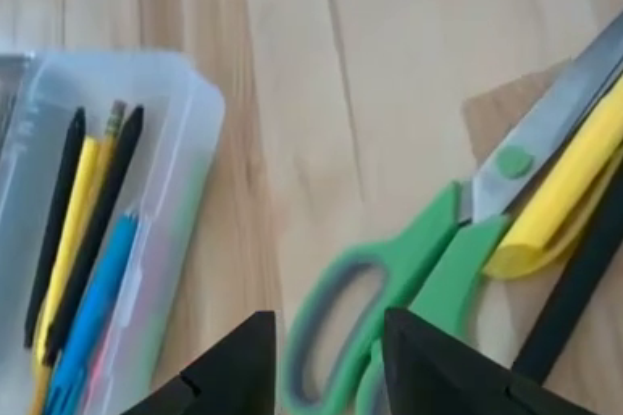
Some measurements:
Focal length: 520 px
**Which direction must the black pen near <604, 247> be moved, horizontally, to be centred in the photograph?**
left

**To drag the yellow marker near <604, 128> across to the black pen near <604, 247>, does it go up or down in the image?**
down

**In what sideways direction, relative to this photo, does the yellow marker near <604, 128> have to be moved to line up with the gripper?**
left

